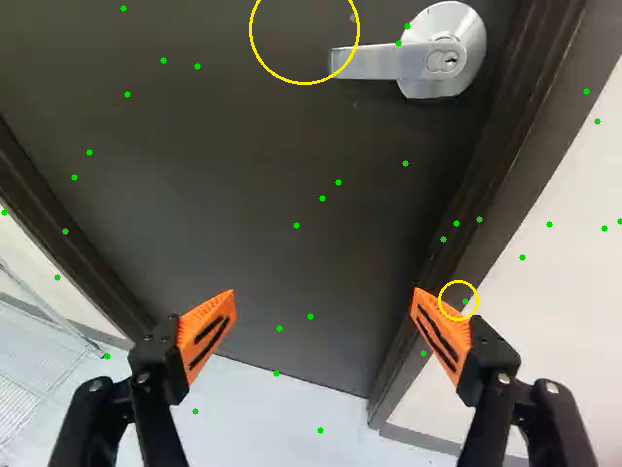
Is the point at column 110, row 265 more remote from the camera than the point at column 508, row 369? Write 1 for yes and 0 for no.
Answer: 1
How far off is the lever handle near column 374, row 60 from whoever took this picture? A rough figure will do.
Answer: 228mm.
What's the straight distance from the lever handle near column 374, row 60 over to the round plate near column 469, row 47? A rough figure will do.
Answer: My estimate is 93mm.
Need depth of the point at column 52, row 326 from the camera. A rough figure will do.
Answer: The point at column 52, row 326 sits about 1026mm away.
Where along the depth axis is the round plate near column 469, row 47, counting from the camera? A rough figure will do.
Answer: I'd say 221mm.
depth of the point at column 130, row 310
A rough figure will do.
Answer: 823mm or so.
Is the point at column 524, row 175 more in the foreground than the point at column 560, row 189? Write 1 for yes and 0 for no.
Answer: 1
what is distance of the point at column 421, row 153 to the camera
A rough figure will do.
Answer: Looks like 309mm.
